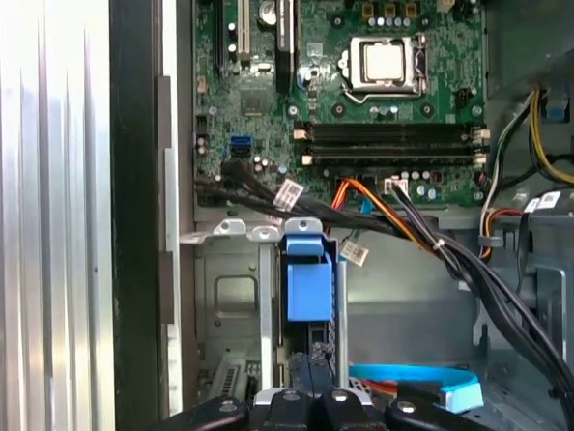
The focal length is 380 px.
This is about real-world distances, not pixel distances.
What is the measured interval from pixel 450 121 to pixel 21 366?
0.43m

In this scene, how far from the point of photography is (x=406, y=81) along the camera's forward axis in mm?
319

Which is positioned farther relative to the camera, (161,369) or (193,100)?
(193,100)

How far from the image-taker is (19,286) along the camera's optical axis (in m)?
0.33

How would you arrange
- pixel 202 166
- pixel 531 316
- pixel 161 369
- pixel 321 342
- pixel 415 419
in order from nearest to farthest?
pixel 415 419 → pixel 161 369 → pixel 321 342 → pixel 531 316 → pixel 202 166

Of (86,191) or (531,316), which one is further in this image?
(86,191)

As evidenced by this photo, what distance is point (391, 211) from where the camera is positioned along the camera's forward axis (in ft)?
0.88

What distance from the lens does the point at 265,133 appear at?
0.32 meters

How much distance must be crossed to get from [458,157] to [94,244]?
316 millimetres

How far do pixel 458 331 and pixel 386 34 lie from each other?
267 mm

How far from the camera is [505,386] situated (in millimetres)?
302

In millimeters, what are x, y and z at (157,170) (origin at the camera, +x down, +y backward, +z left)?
(-19, -161, 54)

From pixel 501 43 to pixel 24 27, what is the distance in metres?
0.41

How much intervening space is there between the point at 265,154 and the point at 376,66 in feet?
0.39

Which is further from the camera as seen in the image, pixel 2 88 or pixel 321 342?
pixel 2 88

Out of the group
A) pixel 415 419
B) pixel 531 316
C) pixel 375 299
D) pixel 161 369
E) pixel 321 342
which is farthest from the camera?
pixel 375 299

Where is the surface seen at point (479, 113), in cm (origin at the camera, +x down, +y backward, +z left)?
(-8.6, -32.3, -16.3)

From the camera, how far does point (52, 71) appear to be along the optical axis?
1.084ft

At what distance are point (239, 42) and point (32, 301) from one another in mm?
282

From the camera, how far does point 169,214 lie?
16.6cm

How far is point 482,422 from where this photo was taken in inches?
10.15

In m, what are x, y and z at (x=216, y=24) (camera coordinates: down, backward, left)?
(-0.154, -0.309, 0.057)

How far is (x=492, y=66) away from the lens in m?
0.33
